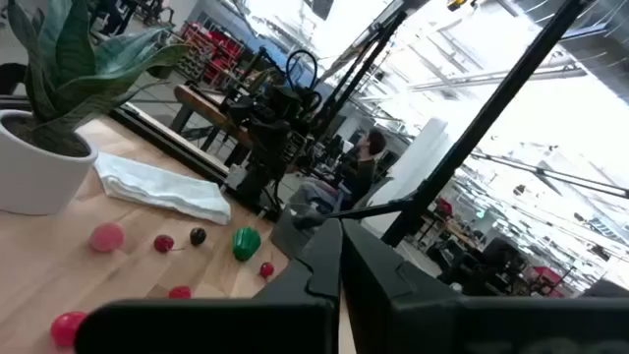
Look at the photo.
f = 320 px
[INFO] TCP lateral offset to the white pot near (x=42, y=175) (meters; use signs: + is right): -0.290
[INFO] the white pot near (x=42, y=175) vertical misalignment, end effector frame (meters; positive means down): 0.050
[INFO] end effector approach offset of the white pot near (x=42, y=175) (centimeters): 20.5
